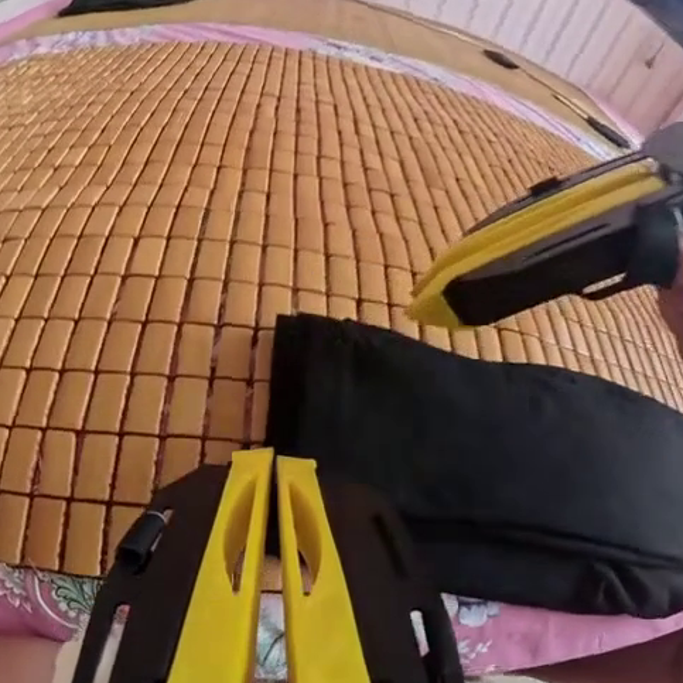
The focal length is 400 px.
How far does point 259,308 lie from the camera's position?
10.63 inches

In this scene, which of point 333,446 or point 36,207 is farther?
point 36,207

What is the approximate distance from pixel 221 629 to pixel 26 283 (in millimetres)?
292

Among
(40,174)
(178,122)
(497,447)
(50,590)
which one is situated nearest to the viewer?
(50,590)

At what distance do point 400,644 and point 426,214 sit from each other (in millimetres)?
401

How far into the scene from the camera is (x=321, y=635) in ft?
0.192

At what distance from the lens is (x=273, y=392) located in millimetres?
229

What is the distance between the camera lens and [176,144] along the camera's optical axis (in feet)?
1.243

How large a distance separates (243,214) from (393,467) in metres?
0.233

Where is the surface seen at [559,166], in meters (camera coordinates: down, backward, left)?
(-0.335, -0.659, -0.395)

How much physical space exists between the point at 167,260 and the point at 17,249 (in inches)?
5.11

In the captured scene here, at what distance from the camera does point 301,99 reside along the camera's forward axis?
1.657ft

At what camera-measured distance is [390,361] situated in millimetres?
250

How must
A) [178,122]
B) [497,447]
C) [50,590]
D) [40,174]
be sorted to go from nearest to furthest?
[50,590], [497,447], [40,174], [178,122]

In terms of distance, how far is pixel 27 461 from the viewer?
171 mm

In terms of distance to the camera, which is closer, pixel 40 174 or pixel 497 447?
pixel 497 447

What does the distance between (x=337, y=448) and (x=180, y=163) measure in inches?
12.48

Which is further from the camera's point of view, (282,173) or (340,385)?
(282,173)

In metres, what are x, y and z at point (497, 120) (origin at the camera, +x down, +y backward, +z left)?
(-0.424, -0.688, -0.294)

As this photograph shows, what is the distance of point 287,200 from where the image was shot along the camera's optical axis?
1.160ft

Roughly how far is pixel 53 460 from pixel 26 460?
1.8 centimetres

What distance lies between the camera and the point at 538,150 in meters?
0.665

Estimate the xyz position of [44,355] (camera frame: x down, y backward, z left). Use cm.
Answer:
(-0.2, -21.0, 18.6)
